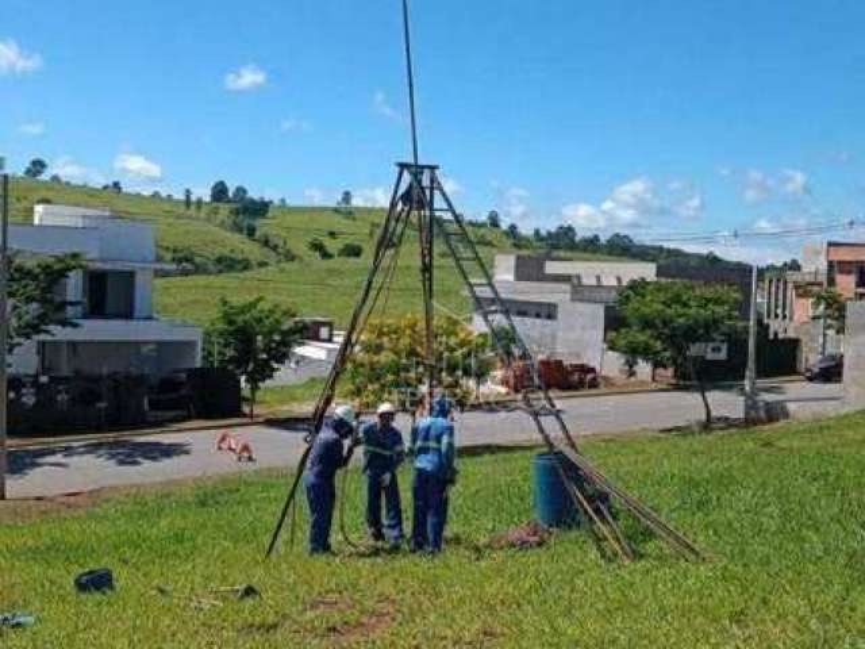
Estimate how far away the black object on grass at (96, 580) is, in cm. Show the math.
Edges: (73, 581), (114, 579)
True size ≈ 38.3 cm
Apparent size = sqrt((114 - 73)^2 + (581 - 579)^2) = 41 px
Focal length ≈ 1200 px
Distance from the camera = focal length * true size / apparent size = 1200 * 38.3 / 41 = 1121.0 cm
